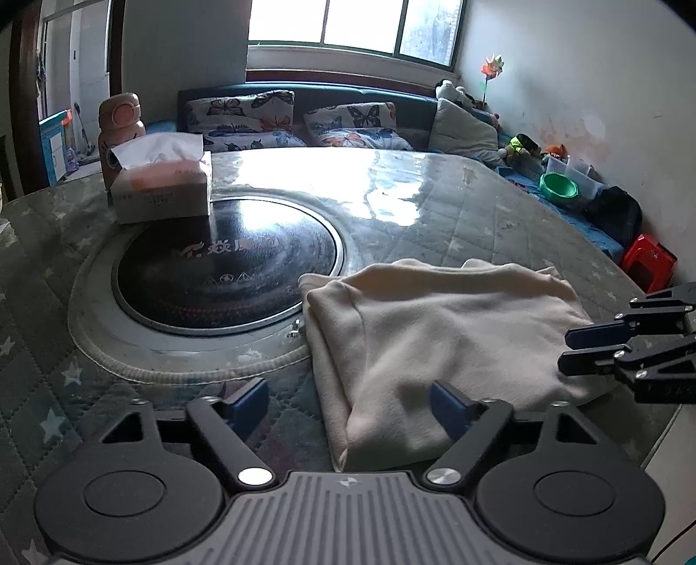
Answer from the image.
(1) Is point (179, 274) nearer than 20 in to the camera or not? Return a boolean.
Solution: true
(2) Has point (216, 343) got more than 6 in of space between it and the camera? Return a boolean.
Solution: true
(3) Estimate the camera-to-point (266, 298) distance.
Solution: 10.0 in, roughly.
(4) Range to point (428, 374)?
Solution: I'd estimate 7.1 in.
